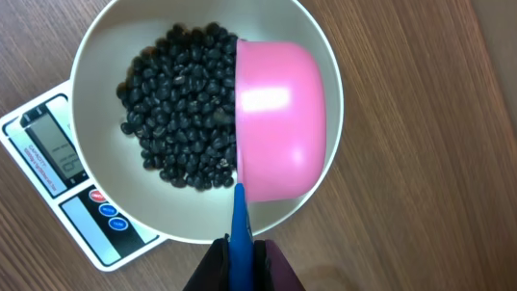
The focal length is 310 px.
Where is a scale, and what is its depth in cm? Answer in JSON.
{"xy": [113, 238], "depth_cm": 26.3}
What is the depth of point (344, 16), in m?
0.315
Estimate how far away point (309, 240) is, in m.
0.330
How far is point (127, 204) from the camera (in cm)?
19.0
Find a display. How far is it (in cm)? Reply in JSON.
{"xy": [58, 146], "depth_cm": 24.5}
